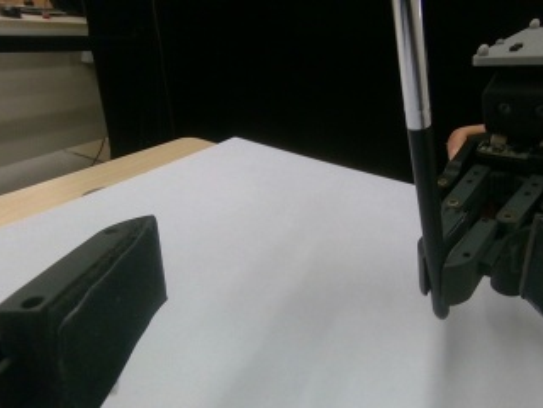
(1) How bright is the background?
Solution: Mostly very dark
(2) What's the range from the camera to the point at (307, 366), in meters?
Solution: 0.244 metres
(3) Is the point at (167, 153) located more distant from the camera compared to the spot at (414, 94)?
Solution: Yep
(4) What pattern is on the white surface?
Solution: None, it's plain
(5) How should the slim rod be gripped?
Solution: Hold it firmly around its shaft so that it doesn't slip or tilt.
